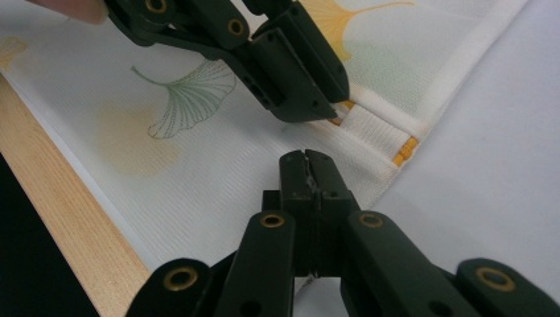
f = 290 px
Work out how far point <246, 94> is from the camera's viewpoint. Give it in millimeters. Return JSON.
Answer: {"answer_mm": 132}
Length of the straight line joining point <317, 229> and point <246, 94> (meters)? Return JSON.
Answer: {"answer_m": 0.083}
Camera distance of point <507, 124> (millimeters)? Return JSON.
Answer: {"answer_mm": 111}
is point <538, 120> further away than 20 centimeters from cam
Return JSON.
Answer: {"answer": false}
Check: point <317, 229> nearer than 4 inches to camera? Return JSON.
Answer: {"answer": true}
